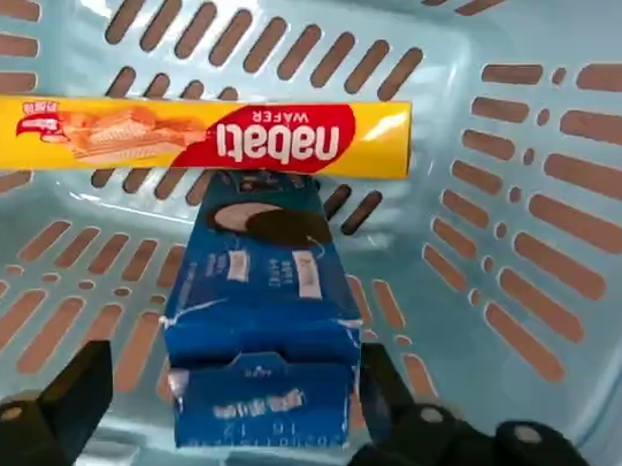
Operator: What's the distance to the blue cardboard cookie pack at 262,327 from the camera position? In m, please. Number only.
Robot: 0.134
Operator: will need to grip the red logo at 277,140, how wide is it
In m, please. Number only.
Robot: 0.027
Operator: From end to end, how long is the red logo at 277,140? In m, please. Number only.
Robot: 0.065
